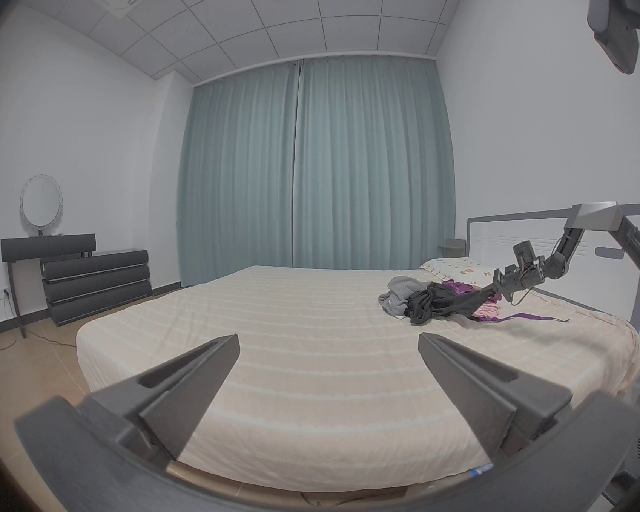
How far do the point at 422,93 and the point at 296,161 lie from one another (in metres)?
1.65

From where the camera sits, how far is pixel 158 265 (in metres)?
2.02

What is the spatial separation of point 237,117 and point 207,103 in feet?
2.20

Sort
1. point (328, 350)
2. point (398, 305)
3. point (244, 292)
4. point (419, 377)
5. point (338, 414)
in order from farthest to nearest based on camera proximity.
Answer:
point (244, 292) → point (398, 305) → point (328, 350) → point (419, 377) → point (338, 414)

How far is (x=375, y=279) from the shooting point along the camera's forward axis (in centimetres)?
130.0

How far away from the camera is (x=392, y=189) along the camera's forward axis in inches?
70.98

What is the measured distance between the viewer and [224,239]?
214.9cm

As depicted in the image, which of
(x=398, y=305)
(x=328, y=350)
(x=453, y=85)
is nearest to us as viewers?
(x=328, y=350)

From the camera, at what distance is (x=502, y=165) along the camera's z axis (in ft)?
3.11

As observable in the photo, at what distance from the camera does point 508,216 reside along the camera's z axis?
0.94 metres

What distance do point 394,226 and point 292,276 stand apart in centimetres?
112.7

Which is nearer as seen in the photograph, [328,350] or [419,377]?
[419,377]

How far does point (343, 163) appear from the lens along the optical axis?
1.84 m

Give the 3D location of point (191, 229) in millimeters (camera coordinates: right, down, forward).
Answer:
(-1642, -322, 2223)

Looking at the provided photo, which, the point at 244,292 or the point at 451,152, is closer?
the point at 244,292

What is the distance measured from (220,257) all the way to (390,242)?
191.7 cm

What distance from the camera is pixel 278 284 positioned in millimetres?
1200

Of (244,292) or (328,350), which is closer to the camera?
(328,350)

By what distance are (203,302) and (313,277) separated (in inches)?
29.21

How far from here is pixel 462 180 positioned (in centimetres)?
153.6

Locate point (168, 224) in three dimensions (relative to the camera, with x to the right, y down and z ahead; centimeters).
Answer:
(-194.3, -37.7, 211.6)

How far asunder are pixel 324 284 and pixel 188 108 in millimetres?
3064

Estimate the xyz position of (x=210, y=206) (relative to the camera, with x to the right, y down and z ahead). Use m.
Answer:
(-1.327, -0.580, 2.136)
